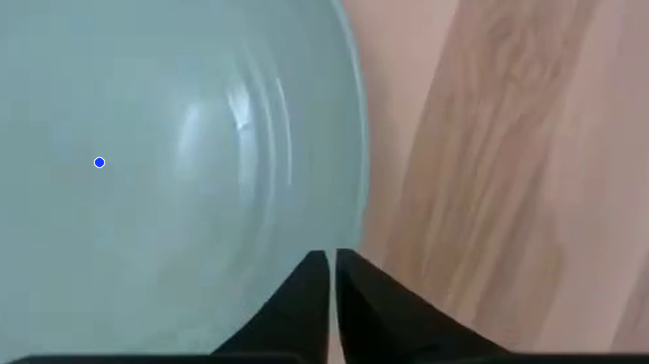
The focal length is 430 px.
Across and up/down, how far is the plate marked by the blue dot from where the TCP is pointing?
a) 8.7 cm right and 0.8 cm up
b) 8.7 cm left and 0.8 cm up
b) 8.7 cm left and 0.8 cm up
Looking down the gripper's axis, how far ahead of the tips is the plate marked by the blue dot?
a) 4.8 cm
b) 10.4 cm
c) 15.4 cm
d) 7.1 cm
d) 7.1 cm
